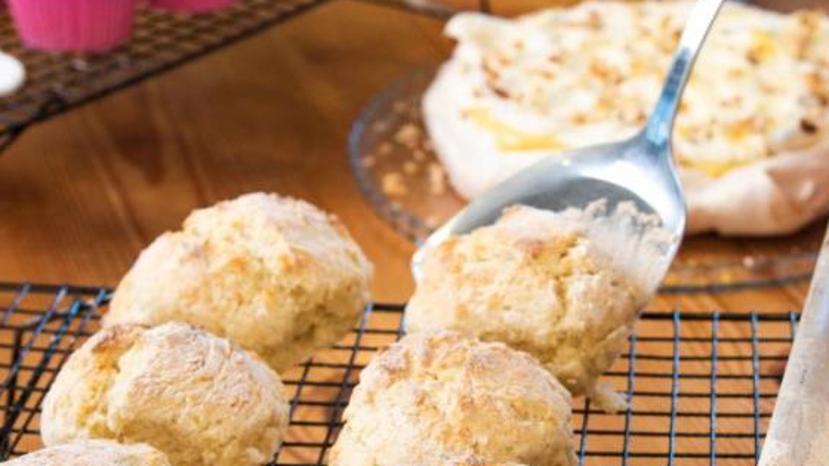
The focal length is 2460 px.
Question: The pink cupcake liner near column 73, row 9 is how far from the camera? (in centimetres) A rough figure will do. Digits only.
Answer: 103

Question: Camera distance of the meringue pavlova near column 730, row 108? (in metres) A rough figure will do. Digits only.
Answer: 1.02

